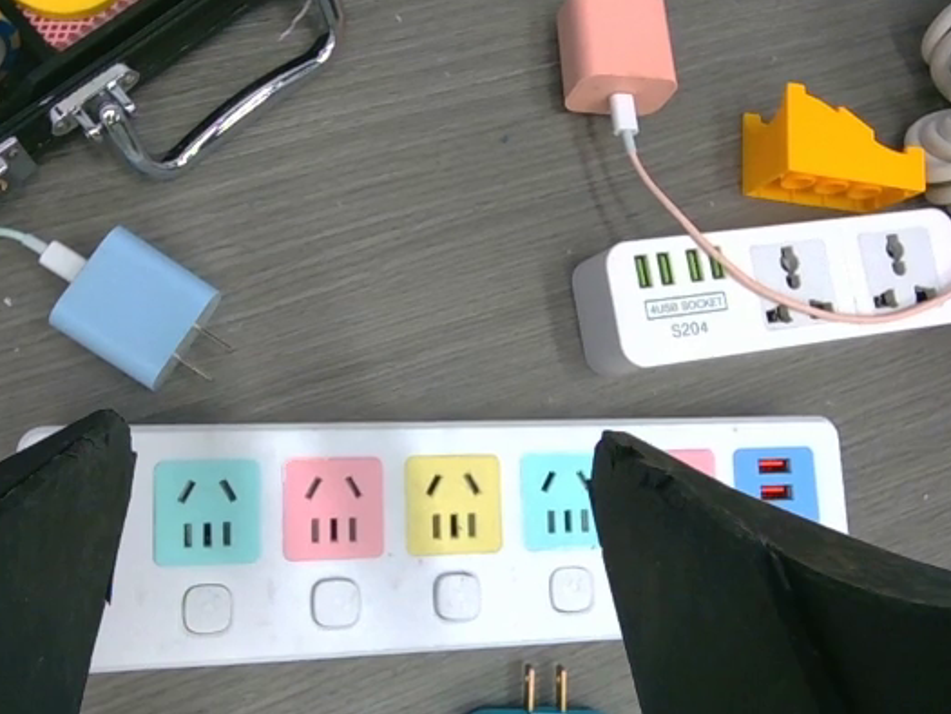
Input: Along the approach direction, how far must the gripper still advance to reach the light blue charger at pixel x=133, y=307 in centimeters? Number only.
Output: 10.2
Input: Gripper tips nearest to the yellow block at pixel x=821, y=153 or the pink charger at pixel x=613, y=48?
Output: pink charger
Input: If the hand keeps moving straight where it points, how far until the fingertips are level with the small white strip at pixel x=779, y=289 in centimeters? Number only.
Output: 13.3
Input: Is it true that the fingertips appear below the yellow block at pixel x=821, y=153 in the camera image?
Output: yes
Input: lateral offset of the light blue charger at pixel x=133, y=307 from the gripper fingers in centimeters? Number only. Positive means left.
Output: +8.0
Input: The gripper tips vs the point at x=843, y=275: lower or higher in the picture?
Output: lower
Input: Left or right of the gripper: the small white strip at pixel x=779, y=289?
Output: right
